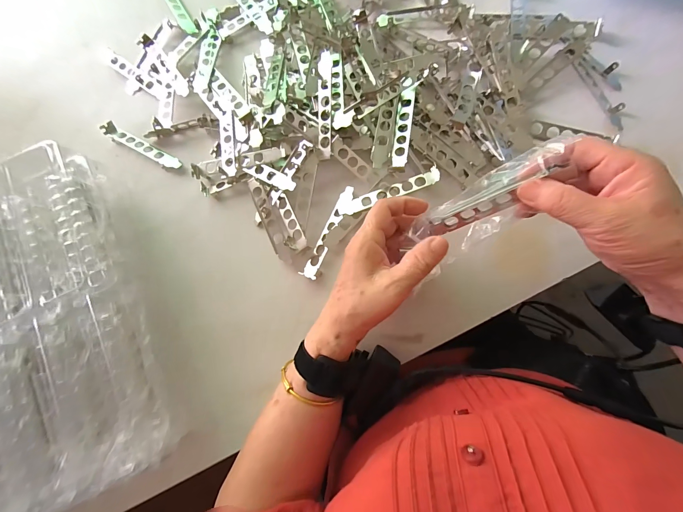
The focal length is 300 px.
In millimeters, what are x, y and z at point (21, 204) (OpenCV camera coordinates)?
(-341, -55, 321)

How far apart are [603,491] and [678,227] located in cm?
17.5

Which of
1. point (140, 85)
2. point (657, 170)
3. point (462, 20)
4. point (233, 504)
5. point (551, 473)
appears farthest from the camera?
point (140, 85)

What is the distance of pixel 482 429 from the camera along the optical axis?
211 mm

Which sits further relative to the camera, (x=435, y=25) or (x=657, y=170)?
(x=435, y=25)

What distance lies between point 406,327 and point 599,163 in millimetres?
227

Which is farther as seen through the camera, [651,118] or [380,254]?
[651,118]

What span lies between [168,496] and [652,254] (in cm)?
85.6

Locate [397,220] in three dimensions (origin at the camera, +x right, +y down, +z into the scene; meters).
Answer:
(0.057, -0.036, 0.308)

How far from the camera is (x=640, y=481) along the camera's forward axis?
0.507ft

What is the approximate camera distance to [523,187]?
0.814ft

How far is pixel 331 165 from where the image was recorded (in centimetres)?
36.7

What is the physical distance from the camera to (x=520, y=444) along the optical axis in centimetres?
19.1

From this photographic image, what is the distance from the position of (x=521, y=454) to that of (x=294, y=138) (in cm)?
37.2

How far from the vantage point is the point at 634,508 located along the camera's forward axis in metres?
0.147

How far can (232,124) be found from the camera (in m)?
0.380

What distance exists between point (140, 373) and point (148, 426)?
5.1cm

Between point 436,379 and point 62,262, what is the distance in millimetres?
411

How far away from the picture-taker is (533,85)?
0.364 meters

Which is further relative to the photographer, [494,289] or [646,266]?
[494,289]

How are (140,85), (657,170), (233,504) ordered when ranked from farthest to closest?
(140,85), (233,504), (657,170)

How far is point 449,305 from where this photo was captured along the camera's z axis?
0.347 metres

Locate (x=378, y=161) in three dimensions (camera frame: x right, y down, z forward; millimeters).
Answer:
(41, -105, 335)
